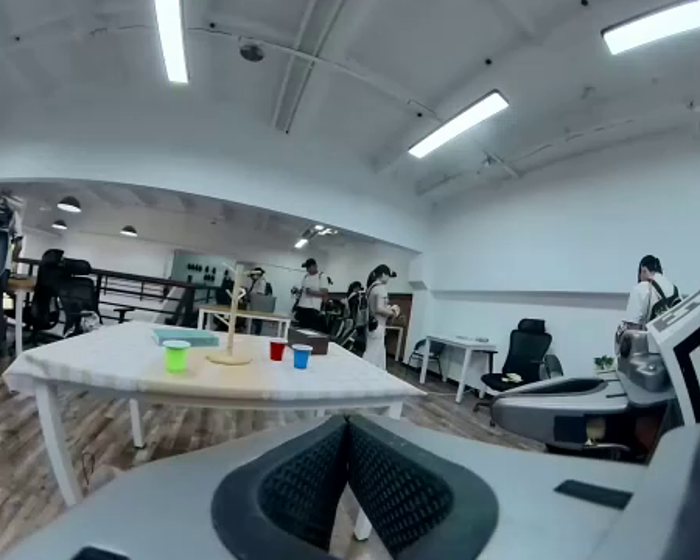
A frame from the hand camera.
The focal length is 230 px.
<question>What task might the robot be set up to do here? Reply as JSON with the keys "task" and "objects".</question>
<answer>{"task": "handling tabletop items, perhaps moving or hanging the cups", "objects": ["cups", "wooden stand"]}</answer>
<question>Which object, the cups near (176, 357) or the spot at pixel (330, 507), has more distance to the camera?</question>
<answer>cups near (176, 357)</answer>
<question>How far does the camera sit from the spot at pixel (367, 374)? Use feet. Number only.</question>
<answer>3</answer>
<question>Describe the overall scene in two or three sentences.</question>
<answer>A gripper faces a cloth-covered table holding small coloured cups, a wooden stand and a couple of boxy items. Behind it is a bright white room with a wood-look floor, desks and black office chairs. Several people are standing in the background, and long lights hang from the ceiling.</answer>
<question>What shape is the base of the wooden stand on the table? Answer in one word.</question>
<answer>Round</answer>
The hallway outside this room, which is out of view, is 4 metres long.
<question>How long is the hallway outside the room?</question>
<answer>4 metres</answer>
